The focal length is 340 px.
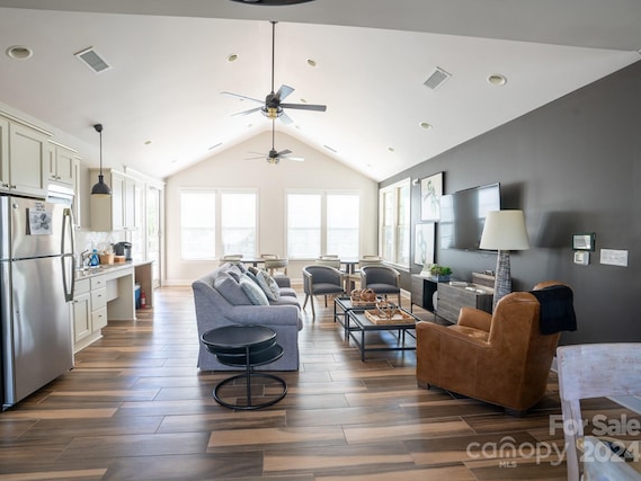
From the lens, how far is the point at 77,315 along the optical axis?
370 cm

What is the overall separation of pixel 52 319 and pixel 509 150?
16.7 feet

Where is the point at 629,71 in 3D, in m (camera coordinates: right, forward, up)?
(2.40, 2.74, 1.32)

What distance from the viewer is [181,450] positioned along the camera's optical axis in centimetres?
213

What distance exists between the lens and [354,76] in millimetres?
4384

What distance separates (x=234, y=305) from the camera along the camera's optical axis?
3319 millimetres

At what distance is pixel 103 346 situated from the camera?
399 cm

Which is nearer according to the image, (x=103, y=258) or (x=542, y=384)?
(x=542, y=384)

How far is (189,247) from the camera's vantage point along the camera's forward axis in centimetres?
836

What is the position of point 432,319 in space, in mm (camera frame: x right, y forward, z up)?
(1704, 5266, -1212)

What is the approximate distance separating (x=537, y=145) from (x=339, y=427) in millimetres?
3395

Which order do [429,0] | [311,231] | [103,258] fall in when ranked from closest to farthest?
1. [429,0]
2. [103,258]
3. [311,231]

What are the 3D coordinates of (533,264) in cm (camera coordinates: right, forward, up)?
(227, 371, -25)

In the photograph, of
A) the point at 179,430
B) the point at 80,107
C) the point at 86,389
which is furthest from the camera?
the point at 80,107

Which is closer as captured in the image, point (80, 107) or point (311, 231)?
point (80, 107)

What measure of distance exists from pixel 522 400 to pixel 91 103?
5.21m

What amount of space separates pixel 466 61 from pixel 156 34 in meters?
3.04

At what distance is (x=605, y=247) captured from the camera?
292cm

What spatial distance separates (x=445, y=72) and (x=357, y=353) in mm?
3189

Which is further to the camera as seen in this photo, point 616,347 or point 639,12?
point 639,12

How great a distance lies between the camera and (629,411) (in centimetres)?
269

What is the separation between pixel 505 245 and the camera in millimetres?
3325

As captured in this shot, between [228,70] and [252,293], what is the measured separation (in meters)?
3.17
